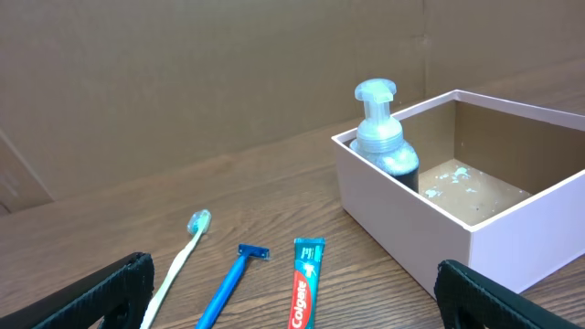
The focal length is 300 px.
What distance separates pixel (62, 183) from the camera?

584 mm

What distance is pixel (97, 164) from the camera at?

577 mm

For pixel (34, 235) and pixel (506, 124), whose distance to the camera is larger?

pixel (34, 235)

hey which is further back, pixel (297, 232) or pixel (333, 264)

pixel (297, 232)

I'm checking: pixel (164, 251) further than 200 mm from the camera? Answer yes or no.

yes

